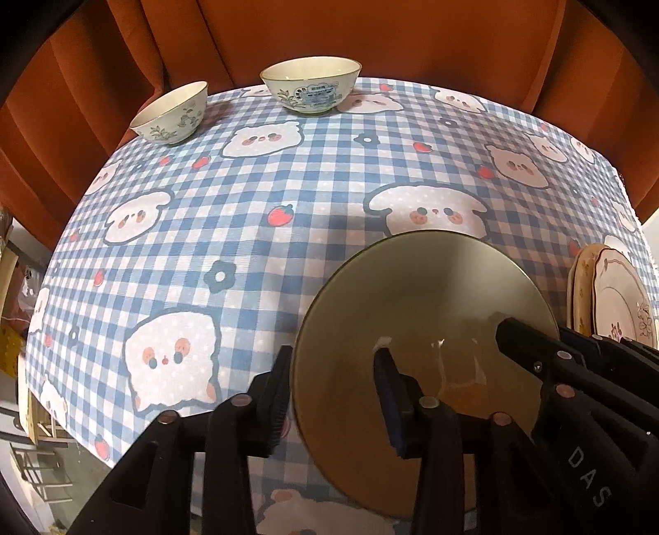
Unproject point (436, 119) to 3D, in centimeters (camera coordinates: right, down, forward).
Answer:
(15.1, -24.4, 28.3)

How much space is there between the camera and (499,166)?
0.793 ft

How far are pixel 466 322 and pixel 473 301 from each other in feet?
0.041

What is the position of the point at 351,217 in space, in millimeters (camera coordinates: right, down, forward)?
(16, -59, 207)

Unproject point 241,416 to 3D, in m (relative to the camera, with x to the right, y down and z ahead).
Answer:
(-0.028, 0.039, 0.067)

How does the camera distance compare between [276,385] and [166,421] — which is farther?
[276,385]

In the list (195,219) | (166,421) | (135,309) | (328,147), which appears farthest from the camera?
(328,147)

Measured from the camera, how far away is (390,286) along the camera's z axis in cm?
11.6

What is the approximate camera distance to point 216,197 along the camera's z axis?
226 mm

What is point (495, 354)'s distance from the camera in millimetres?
115

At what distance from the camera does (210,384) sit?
0.156 meters

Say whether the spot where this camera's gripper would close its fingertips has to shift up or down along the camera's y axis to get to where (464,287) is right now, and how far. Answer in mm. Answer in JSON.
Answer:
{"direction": "up", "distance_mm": 35}

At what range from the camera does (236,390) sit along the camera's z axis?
0.154 m

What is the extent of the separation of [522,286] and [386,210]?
0.449 ft

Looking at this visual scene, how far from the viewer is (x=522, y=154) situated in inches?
10.17

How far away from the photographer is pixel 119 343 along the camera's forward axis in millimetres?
167

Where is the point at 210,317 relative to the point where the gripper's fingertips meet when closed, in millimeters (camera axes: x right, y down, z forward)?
(-91, -13, 45)

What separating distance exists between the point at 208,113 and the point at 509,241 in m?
0.474

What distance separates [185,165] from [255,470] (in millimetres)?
336

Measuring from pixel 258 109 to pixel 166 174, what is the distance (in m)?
0.169

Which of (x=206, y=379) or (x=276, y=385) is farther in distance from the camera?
(x=206, y=379)

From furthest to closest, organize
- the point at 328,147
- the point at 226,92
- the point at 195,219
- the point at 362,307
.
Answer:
the point at 226,92
the point at 328,147
the point at 195,219
the point at 362,307

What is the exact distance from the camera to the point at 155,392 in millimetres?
152

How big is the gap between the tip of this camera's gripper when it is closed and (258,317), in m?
0.070

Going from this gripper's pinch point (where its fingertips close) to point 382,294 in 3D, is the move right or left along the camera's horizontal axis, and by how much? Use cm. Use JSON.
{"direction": "right", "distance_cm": 2.4}

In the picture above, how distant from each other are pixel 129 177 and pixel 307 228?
31.9 cm
